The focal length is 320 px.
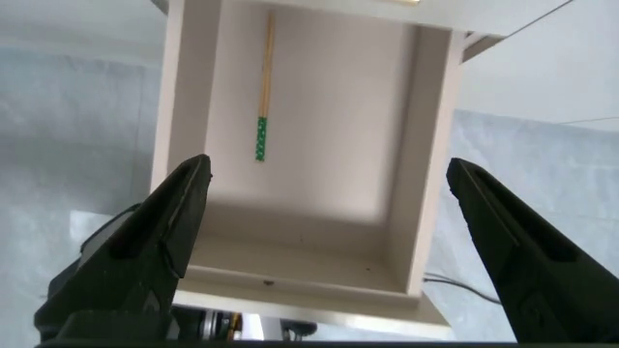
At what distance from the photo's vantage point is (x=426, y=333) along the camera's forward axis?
368 mm

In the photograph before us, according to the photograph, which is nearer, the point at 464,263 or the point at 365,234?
the point at 365,234

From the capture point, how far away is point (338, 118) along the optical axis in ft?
1.651

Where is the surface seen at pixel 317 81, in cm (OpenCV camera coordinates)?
(1.5, -14.5, 49.9)

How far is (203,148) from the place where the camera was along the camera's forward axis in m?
0.511

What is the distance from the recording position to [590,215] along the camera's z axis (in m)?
0.862

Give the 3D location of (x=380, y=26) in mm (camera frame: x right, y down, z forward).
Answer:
(109, -221, 472)

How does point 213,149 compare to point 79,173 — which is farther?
point 79,173

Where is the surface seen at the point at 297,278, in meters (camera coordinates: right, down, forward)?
(-0.014, 0.141, 0.421)

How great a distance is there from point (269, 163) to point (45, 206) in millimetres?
787

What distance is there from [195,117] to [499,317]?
40.66 inches

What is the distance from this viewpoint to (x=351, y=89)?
19.50 inches

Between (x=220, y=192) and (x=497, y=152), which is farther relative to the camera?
(x=497, y=152)

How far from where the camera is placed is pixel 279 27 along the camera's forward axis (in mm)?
487

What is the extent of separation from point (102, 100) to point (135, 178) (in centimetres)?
22.6

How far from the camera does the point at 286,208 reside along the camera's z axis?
0.522 metres

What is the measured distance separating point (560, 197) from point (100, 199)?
50.26 inches

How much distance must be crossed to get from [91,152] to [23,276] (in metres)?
0.456

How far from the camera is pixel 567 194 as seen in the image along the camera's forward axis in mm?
856

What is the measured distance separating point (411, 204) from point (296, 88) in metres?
0.250

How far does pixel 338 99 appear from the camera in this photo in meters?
0.499
